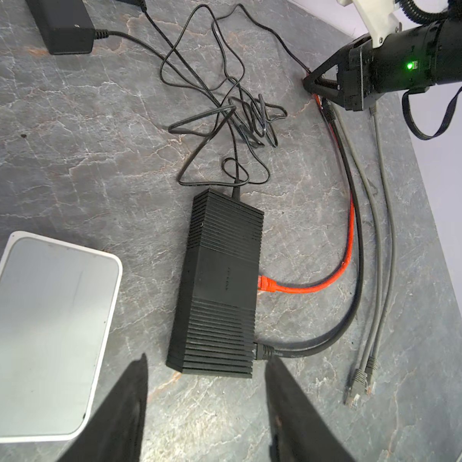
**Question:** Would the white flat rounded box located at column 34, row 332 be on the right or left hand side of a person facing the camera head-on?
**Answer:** Right.

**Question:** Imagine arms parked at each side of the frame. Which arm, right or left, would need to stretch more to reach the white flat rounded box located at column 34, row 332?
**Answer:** Right.

